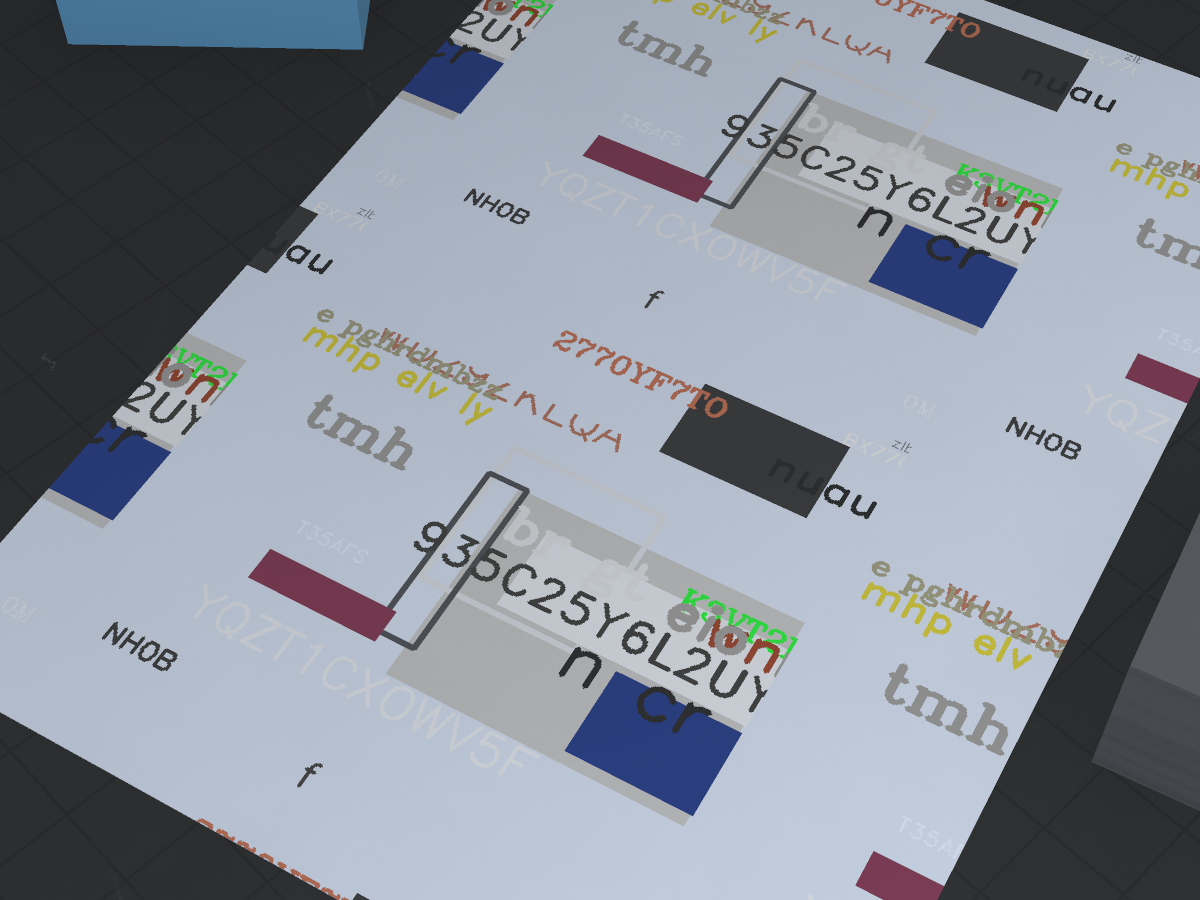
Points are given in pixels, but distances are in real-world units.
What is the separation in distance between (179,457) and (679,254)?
0.128 meters

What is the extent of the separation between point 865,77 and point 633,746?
0.664ft

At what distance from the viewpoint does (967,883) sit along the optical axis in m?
0.397

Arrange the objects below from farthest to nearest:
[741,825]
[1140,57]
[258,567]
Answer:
[1140,57], [258,567], [741,825]

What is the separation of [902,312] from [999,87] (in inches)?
3.20

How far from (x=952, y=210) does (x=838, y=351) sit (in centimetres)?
5.4

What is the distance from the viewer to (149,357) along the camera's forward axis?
47.5 cm

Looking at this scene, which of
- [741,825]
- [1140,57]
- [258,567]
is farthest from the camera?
[1140,57]

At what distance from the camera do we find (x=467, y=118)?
520 mm

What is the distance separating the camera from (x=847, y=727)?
1.367 feet

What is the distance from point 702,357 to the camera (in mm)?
474

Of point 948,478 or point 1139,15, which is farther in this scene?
point 1139,15

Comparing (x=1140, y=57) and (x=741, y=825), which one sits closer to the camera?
(x=741, y=825)

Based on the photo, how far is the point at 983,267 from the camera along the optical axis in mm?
490

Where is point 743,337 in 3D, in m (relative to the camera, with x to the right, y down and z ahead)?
(0.033, -0.026, 0.477)

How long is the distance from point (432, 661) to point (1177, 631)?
14.9cm

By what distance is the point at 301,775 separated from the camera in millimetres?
411

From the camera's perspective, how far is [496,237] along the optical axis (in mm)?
496

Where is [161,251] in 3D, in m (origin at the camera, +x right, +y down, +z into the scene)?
(-0.106, -0.048, 0.494)

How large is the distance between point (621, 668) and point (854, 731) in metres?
0.049

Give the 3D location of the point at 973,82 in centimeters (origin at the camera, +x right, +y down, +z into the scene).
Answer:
(9.6, -9.4, 52.7)

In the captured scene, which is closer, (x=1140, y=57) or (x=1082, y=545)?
(x=1082, y=545)

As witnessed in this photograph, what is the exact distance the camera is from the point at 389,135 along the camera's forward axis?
0.516 m
